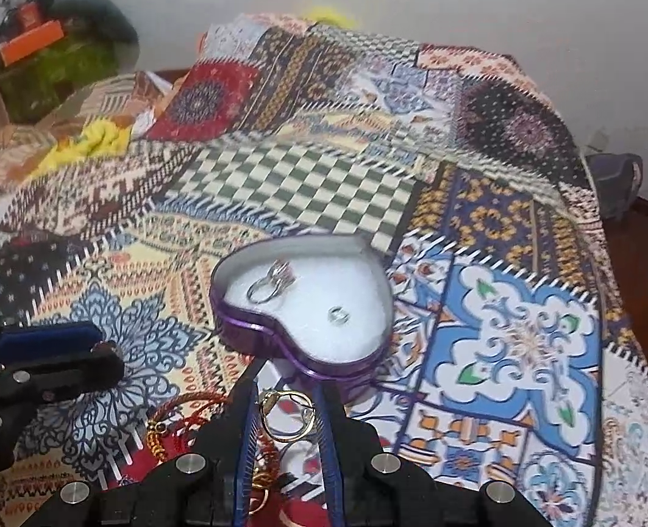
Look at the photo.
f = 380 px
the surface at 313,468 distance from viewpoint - 15.3cm
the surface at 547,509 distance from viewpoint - 13.9cm
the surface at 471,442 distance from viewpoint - 16.1cm
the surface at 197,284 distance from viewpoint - 23.4cm
